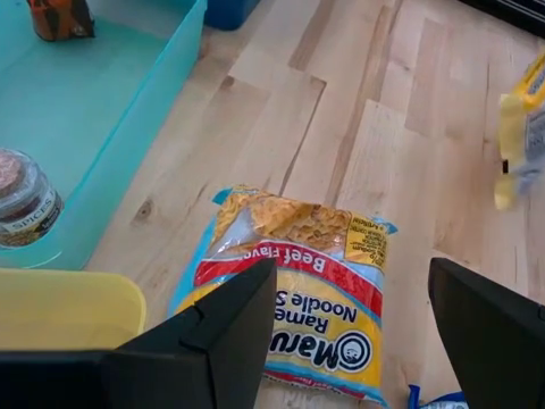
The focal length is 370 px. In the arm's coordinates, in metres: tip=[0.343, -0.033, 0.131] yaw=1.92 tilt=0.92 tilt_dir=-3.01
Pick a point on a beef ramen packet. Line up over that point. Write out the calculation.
Beef ramen packet: pixel (291, 301)
Spot straight below the gripper: (289, 340)
Error right in the picture ≈ -0.002 m
Error up in the picture ≈ 0.019 m
Picture right, in the arm's axes = (cos(yaw), sin(yaw)) = (cos(1.92), sin(1.92)) = (-0.342, 0.940)
Picture up, in the arm's axes = (-sin(yaw), cos(yaw)) = (-0.940, -0.342)
Move = error right × picture right + error up × picture up = -0.002 × (-0.342, 0.940) + 0.019 × (-0.940, -0.342) = (-0.017, -0.008) m
Target = tip + move = (0.343, -0.033) + (-0.017, -0.008) = (0.326, -0.041) m
Length of the move = √((-0.017)² + (-0.008)²) = 0.019 m
Lined up before moving (within 0.02 m)? 0.019 < 0.02, so yes
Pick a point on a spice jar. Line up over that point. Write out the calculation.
Spice jar: pixel (7, 199)
Spot straight below the gripper: (289, 340)
Error right in the picture ≈ -0.149 m
Error up in the picture ≈ 0.058 m
Picture right, in the arm's axes = (cos(yaw), sin(yaw)) = (cos(1.92), sin(1.92)) = (-0.342, 0.940)
Picture up, in the arm's axes = (-sin(yaw), cos(yaw)) = (-0.940, -0.342)
Move = error right × picture right + error up × picture up = -0.149 × (-0.342, 0.940) + 0.058 × (-0.940, -0.342) = (-0.004, -0.160) m
Target = tip + move = (0.343, -0.033) + (-0.004, -0.160) = (0.339, -0.193) m
Length of the move = √((-0.004)² + (-0.160)²) = 0.160 m
Lined up before moving (within 0.02 m)? 0.160 ≥ 0.02, so no
